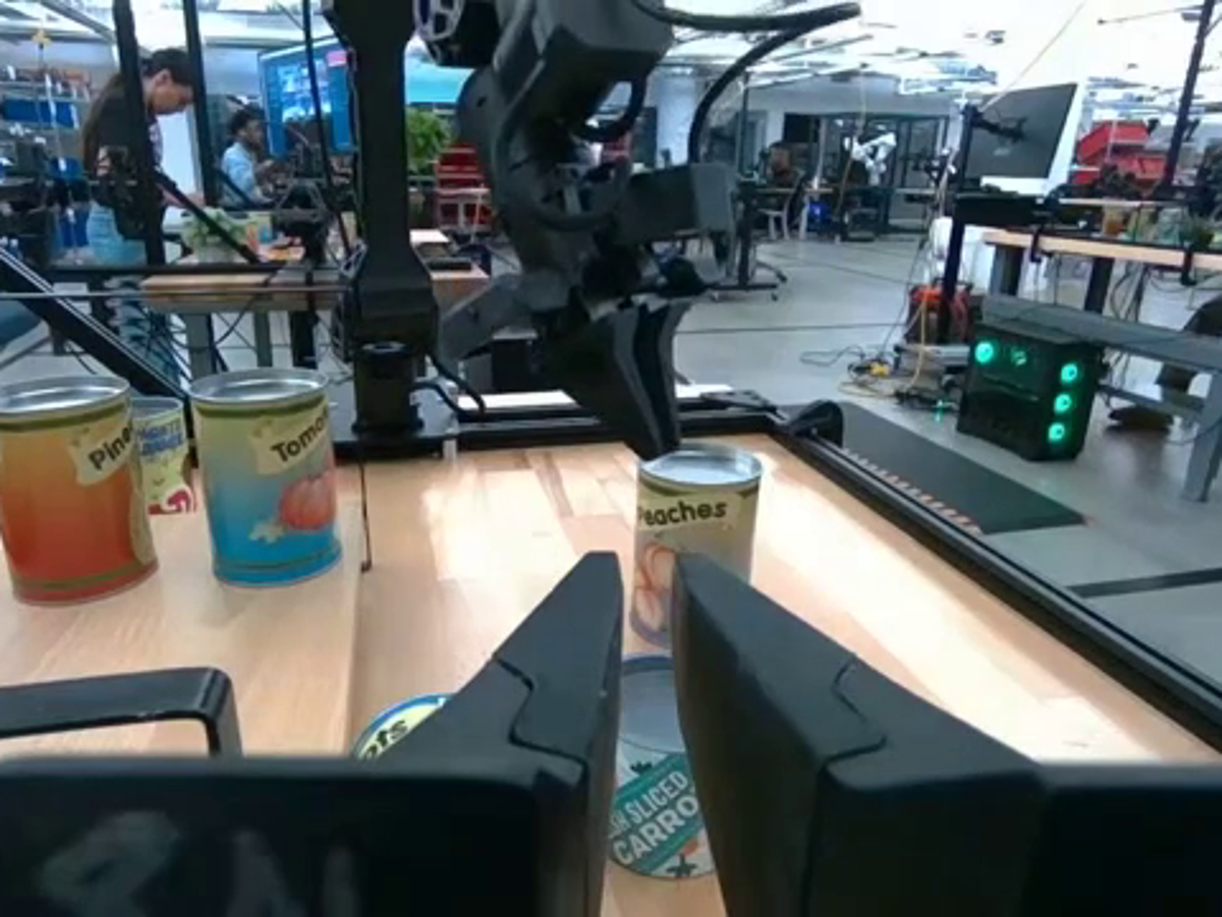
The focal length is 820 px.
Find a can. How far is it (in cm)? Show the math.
Position in the image: (54, 421)
Endpoints: (46, 380), (82, 599)
Size in pixels = √((82 − 46)² + (599 − 380)²) = 222 px
Physical size ≈ 11.0 cm
Distance from the camera = focal length × physical size / size in pixels = 820 × 11.0 / 222 = 40.6 cm
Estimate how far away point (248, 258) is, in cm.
208.3
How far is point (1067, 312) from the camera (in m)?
3.023
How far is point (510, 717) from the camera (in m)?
0.063
